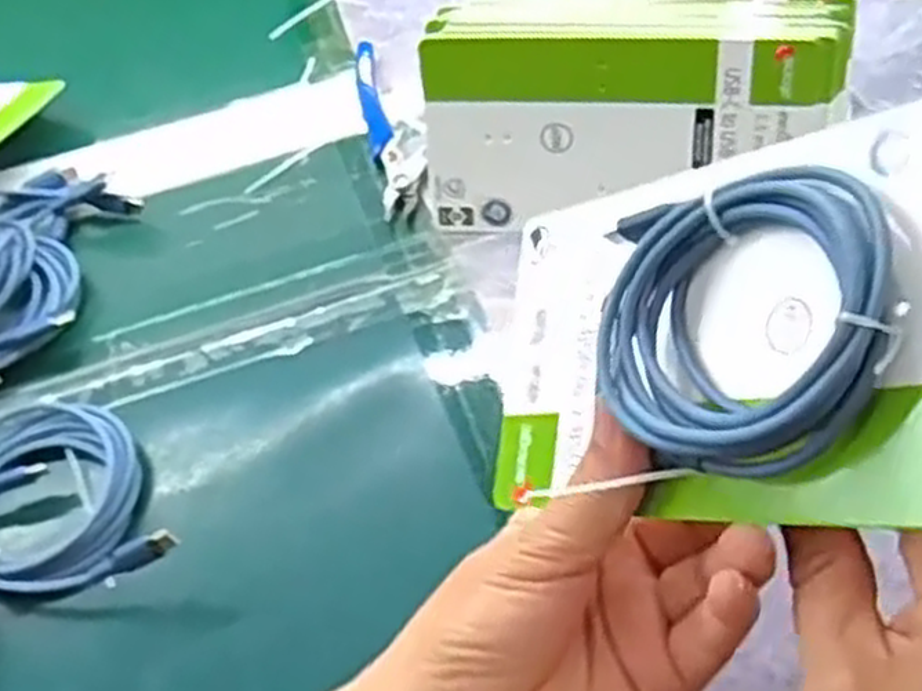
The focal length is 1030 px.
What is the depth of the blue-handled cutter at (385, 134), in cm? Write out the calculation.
Edge pixels: (371, 41), (407, 214)
Real span parallel to the image plane ≈ 9.6 cm
Span in pixels = √((407 − 371)² + (214 − 41)²) = 177 px
Depth = focal length × real span ÷ span in pixels = 1030 × 9.6 ÷ 177 = 55.9 cm
